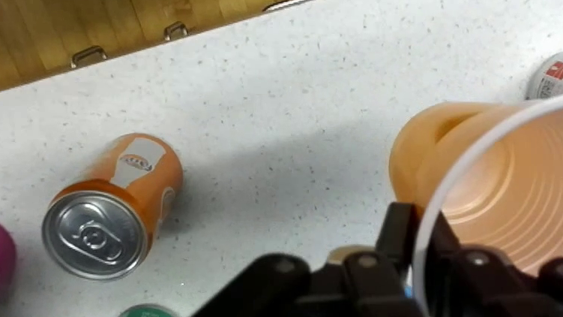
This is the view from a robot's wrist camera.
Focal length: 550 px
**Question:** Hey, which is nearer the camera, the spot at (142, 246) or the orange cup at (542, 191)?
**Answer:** orange cup at (542, 191)

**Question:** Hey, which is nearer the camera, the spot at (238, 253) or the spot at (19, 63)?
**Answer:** spot at (238, 253)

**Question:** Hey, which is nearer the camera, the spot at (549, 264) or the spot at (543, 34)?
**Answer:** spot at (549, 264)

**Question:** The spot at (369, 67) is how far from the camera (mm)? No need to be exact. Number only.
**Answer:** 378

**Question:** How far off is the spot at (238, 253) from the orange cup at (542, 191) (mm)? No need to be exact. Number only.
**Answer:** 246

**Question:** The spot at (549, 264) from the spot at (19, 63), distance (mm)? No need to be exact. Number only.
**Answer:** 1454

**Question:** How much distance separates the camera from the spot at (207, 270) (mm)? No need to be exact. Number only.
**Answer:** 426

